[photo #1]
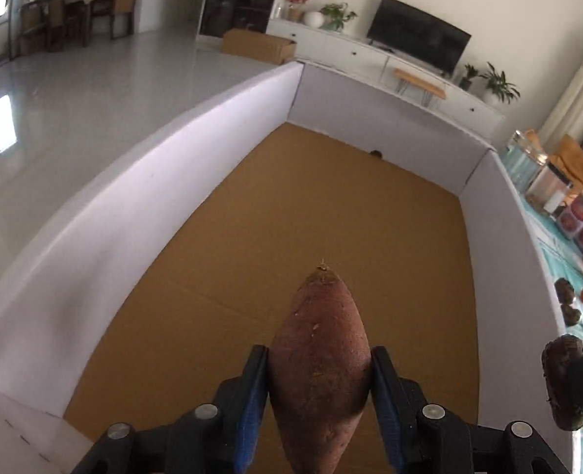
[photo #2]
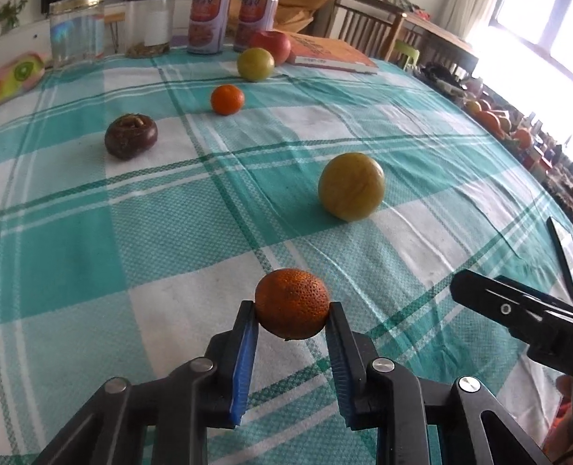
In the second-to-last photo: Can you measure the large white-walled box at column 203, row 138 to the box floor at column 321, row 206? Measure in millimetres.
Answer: Approx. 136 mm
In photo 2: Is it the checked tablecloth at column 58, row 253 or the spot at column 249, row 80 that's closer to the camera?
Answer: The checked tablecloth at column 58, row 253
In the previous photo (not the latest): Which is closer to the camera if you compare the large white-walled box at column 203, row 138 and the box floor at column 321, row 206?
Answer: The large white-walled box
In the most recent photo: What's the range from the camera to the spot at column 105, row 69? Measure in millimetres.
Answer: Approx. 315 mm
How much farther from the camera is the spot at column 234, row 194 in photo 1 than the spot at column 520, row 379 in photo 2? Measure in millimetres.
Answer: 135 mm
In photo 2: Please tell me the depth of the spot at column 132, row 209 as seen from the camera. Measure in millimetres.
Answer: Approx. 174 mm
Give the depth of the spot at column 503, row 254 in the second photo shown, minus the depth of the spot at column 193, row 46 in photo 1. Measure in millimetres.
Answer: -2371 mm
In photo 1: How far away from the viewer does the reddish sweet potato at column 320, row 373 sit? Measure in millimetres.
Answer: Approx. 85 mm
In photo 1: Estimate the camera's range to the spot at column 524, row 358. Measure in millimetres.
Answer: Approx. 155 mm
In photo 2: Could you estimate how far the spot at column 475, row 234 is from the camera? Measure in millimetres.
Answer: Approx. 246 mm
